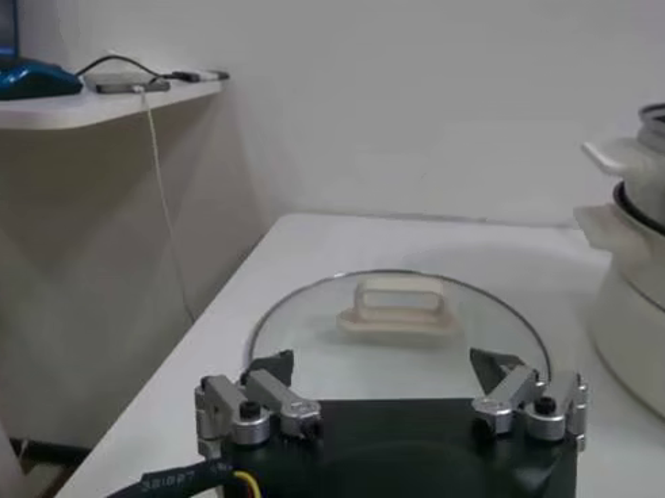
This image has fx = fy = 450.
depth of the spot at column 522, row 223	27.4 in
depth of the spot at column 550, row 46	23.3 in
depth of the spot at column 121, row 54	28.6 in
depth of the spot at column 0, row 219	35.6 in
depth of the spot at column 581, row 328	17.5 in
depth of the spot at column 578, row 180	25.7 in
